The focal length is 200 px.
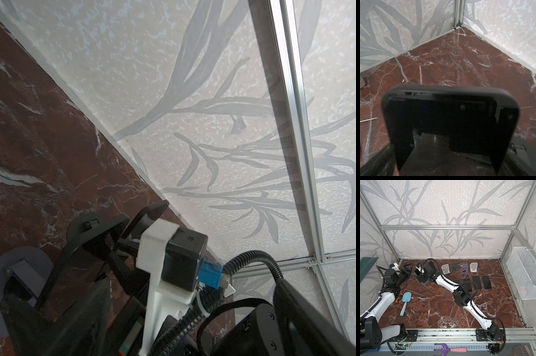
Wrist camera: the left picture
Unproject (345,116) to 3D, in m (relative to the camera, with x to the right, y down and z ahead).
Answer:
(0.369, -0.126, 0.409)

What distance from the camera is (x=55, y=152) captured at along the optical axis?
0.340 meters

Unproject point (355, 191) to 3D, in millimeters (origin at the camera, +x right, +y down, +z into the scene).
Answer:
(525, 38, 552)

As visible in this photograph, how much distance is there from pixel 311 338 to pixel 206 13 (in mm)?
399

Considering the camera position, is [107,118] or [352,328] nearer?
[107,118]

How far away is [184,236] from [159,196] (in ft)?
1.413

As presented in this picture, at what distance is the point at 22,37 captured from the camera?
0.368m

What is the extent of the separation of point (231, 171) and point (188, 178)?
0.123 m

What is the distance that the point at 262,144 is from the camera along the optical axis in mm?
481

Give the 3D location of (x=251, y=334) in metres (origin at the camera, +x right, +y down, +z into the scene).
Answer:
(0.055, 0.108, 0.143)

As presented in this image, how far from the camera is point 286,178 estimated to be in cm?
54.4

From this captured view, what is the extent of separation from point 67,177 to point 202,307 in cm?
29.9

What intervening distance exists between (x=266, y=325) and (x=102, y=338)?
0.399 ft

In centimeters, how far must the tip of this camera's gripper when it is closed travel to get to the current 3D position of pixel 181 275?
4.4

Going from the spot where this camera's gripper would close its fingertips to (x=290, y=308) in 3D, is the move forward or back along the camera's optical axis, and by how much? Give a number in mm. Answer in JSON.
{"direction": "back", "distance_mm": 19}

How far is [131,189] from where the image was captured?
0.478 meters

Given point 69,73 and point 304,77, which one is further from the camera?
point 69,73

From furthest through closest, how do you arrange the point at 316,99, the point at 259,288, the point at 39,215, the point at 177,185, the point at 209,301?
the point at 259,288 > the point at 177,185 > the point at 316,99 > the point at 39,215 > the point at 209,301

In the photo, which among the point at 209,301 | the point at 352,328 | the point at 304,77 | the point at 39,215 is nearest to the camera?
the point at 209,301

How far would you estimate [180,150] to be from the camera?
20.28 inches

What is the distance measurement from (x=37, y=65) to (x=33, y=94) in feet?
0.199

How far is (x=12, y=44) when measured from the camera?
0.331m

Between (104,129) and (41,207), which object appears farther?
(104,129)

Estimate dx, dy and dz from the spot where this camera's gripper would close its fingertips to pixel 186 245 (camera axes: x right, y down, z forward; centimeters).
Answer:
(0.0, -0.7, 4.2)

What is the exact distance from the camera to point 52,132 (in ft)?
1.133

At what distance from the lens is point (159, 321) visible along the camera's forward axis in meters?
0.161

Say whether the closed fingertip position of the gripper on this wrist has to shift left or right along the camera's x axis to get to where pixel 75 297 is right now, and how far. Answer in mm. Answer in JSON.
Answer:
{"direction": "left", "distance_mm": 151}
